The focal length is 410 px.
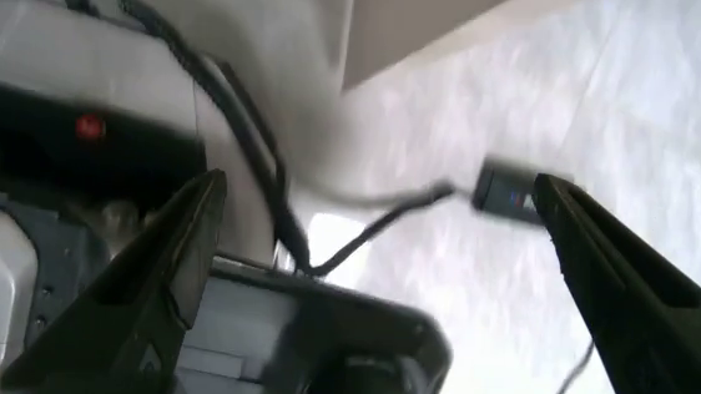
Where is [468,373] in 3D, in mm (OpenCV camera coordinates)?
(261, 390, 901)

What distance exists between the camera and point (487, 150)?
0.788 meters

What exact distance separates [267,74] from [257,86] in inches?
1.11

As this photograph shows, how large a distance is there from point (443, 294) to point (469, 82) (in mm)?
428

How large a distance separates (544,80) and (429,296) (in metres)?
0.482

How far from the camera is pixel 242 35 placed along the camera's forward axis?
70.1 centimetres

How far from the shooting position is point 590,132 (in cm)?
80.6

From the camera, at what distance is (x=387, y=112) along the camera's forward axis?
0.752 metres

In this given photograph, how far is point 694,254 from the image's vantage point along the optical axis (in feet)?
2.955

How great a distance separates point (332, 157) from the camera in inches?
30.00

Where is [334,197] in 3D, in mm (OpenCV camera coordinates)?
(-30, 1, 780)

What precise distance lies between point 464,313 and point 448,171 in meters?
0.312

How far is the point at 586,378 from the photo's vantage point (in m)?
0.944

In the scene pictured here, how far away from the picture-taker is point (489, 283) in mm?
852

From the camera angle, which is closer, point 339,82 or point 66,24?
point 66,24

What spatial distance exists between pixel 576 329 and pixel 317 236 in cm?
62.5

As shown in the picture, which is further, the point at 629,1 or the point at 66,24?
the point at 629,1

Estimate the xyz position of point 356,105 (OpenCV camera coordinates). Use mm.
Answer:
(10, -168, 744)

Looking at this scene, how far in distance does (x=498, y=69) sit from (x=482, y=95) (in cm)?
5.7

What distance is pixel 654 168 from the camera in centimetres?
84.1
